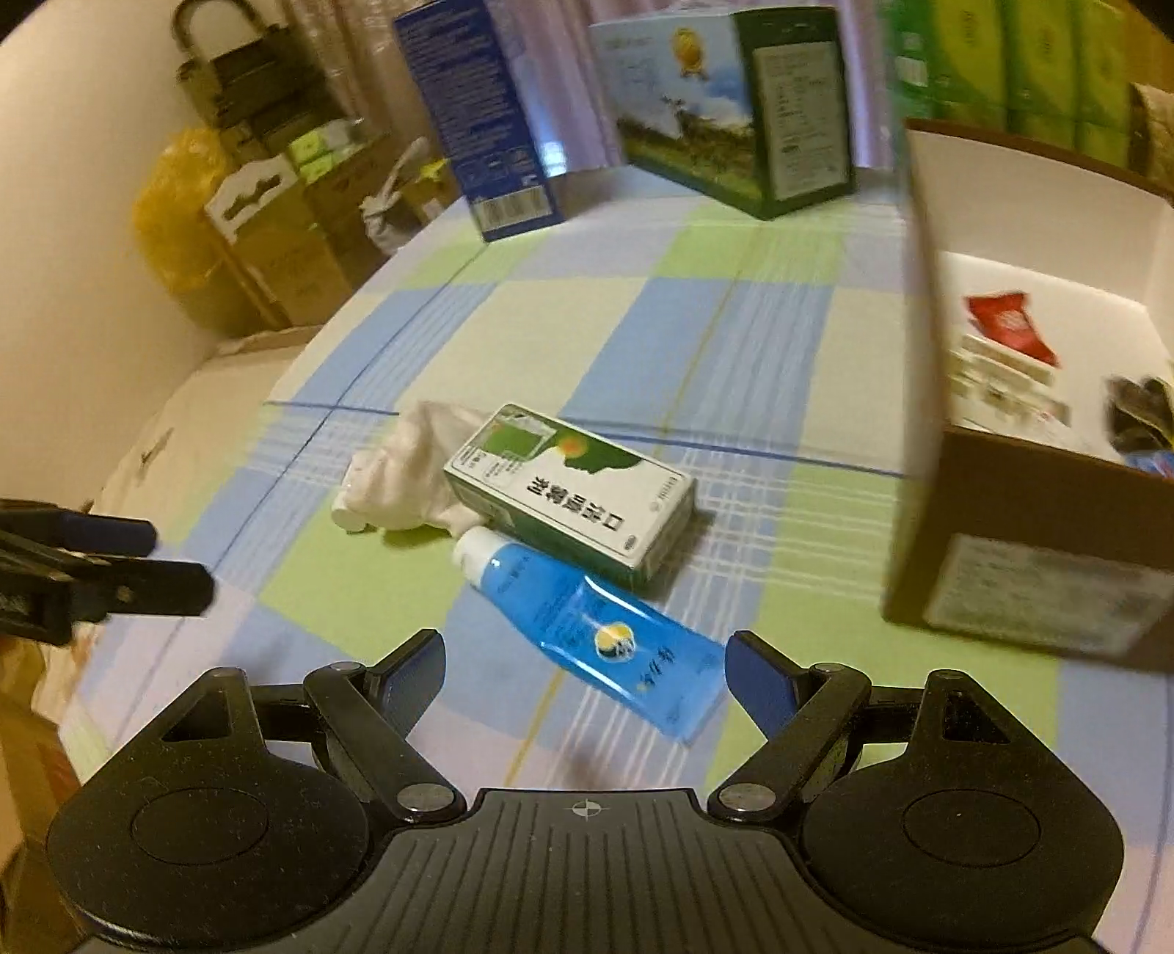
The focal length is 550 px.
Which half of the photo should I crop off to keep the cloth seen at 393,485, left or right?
right

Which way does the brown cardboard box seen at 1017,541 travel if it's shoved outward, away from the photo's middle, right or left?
right

